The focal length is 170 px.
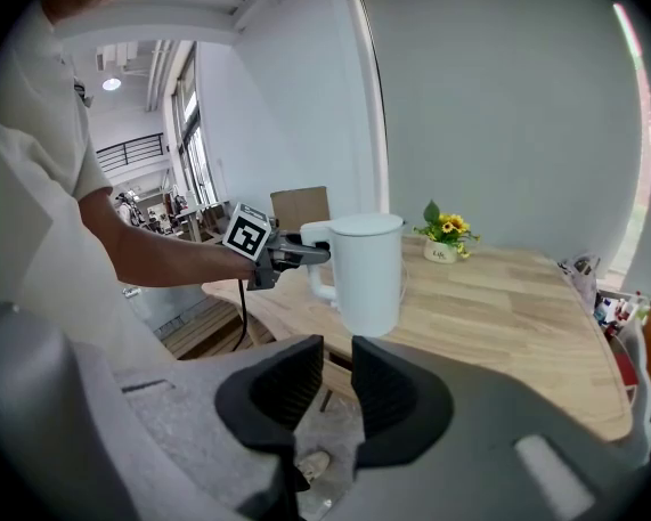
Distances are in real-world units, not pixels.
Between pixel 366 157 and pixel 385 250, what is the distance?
0.762m

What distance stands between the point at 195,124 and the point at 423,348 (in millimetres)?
4472

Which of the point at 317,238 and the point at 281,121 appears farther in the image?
the point at 281,121

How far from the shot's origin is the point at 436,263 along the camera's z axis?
21.84 inches

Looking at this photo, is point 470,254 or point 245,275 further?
point 470,254

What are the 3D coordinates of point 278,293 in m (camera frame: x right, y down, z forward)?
(-0.156, 0.111, 0.567)

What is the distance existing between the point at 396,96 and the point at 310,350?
3.930 ft

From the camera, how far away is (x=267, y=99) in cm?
100.0

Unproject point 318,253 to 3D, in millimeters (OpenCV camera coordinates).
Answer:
(-13, -13, 330)

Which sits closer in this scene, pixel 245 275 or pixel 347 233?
pixel 347 233

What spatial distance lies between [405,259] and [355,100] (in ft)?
2.776

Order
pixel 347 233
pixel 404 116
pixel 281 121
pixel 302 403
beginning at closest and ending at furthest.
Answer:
pixel 302 403 < pixel 347 233 < pixel 404 116 < pixel 281 121

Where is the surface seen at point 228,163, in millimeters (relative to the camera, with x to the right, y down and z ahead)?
(-1120, -1085, 1670)

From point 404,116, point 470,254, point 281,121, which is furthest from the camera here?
point 281,121

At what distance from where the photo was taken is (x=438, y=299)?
16.29 inches

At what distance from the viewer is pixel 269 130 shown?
1.129 meters

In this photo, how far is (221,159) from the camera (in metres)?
1.723

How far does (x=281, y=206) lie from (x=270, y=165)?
0.359m

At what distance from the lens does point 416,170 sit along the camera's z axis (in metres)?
0.828

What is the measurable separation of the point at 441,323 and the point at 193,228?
171.0 centimetres

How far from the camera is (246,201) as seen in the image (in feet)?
5.688

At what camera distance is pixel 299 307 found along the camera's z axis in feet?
1.620

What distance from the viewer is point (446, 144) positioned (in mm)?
669
